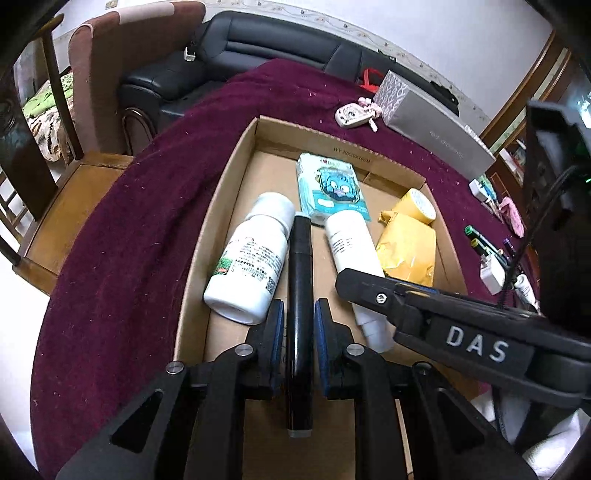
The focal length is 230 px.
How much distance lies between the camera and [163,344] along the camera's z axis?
0.100 meters

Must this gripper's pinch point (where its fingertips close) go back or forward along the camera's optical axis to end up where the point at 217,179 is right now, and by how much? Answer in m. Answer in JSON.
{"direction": "forward", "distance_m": 0.035}

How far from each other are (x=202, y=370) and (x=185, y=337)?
24mm

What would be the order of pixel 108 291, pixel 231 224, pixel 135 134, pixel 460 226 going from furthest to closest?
1. pixel 135 134
2. pixel 460 226
3. pixel 231 224
4. pixel 108 291

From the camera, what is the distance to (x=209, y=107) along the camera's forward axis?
0.697 feet

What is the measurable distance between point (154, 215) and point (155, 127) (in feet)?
3.443

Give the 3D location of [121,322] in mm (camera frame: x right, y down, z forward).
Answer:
(-98, 41, 95)

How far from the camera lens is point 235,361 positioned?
2.72 inches

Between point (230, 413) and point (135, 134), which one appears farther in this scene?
point (135, 134)

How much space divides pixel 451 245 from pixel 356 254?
119 mm

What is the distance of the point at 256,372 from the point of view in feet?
0.224

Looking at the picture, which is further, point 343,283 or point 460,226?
point 460,226

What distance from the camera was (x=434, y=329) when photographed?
0.054 m

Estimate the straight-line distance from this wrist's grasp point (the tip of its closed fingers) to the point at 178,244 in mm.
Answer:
84

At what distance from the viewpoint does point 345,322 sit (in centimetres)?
14.2

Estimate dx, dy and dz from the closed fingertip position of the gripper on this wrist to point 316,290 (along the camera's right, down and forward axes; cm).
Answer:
(1.3, -0.8, 1.7)

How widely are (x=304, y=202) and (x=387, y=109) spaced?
1.202 ft

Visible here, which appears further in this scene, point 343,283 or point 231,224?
point 231,224

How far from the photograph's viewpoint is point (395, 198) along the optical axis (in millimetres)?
244

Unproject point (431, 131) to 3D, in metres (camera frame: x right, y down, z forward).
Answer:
(0.269, -0.236, 0.349)

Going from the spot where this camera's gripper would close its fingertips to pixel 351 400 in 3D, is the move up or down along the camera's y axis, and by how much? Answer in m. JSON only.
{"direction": "down", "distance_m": 0.062}

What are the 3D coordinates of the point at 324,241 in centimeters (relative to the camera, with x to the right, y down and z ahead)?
(2.1, -0.6, 16.9)

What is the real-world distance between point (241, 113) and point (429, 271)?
0.821 ft

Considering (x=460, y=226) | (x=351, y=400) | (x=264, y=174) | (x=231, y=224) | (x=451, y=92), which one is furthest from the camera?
(x=451, y=92)

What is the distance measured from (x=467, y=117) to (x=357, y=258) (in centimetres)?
197.5

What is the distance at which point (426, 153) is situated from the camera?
38.0 centimetres

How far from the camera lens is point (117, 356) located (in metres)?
0.085
